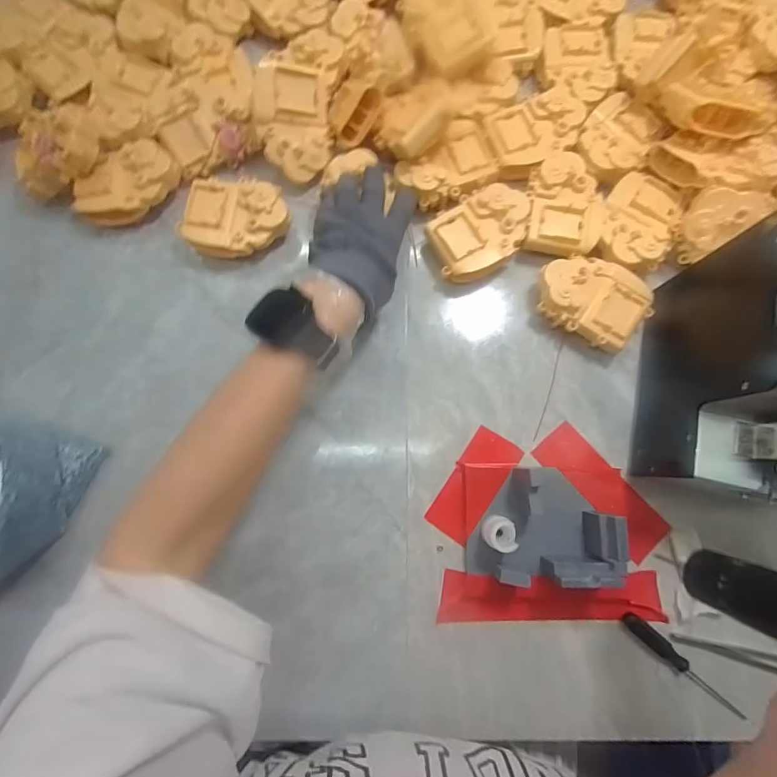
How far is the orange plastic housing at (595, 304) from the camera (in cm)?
39.0
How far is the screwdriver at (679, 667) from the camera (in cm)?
34.0
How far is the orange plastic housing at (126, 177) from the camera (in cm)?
39.7
